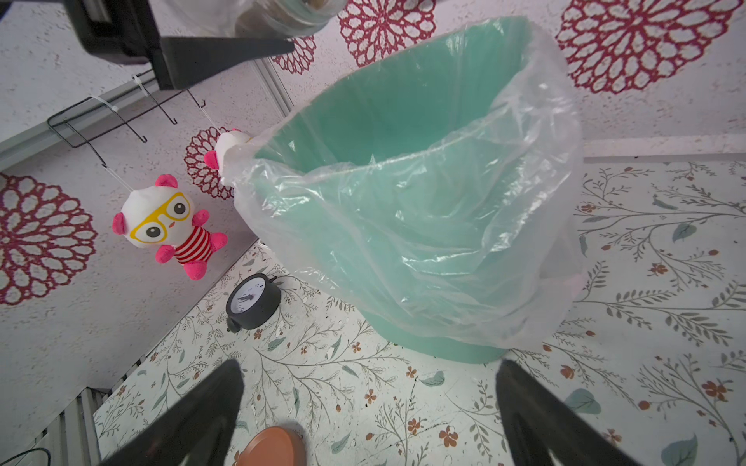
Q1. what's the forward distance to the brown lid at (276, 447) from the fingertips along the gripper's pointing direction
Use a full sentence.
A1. The forward distance from the fingertips along the gripper's pointing direction to the brown lid at (276, 447) is 0.096m.

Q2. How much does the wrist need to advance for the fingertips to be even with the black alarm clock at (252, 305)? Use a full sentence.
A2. Moving straight along its axis, the tool tip reaches the level of the black alarm clock at (252, 305) after 0.280m.

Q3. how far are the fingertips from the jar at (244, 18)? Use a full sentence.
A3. Measured from the fingertips, the jar at (244, 18) is 0.184m away.

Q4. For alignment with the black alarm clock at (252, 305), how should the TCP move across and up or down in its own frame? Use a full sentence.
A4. Aligning the claw with the black alarm clock at (252, 305) in the gripper's own frame takes 0.204m left and 0.221m down.

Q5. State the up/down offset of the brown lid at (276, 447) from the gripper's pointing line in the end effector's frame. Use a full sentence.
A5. The gripper-frame vertical offset from the gripper line to the brown lid at (276, 447) comes out to 0.250m down.

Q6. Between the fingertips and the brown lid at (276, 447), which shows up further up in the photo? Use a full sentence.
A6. The fingertips are further up in the photo.

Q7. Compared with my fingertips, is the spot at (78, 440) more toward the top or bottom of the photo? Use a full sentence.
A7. The spot at (78, 440) is nearer the bottom of the photo than the fingertips.

